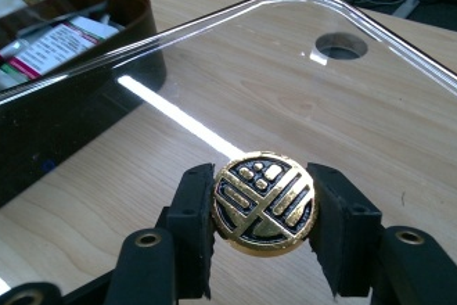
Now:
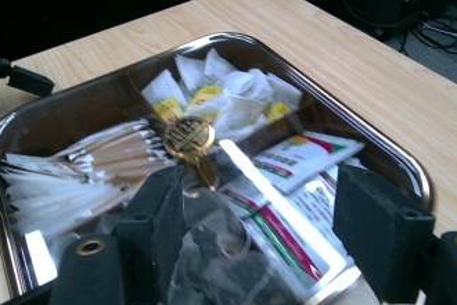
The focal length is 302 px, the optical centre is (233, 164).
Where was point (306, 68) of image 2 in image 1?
out of view
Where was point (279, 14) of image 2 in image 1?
out of view
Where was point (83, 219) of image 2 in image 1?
out of view
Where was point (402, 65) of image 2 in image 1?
out of view
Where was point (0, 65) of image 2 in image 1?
moved
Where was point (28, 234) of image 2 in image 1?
out of view
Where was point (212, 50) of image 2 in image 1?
out of view
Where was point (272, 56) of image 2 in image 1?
out of view
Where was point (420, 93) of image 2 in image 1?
out of view
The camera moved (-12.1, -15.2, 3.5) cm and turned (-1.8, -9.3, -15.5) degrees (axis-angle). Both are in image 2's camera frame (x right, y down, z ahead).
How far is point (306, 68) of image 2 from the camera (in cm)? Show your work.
In image 1: out of view, so can't triangulate
Depth ≈ 37.5 cm
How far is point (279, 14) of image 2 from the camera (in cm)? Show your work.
In image 1: out of view, so can't triangulate
Depth ≈ 45.4 cm
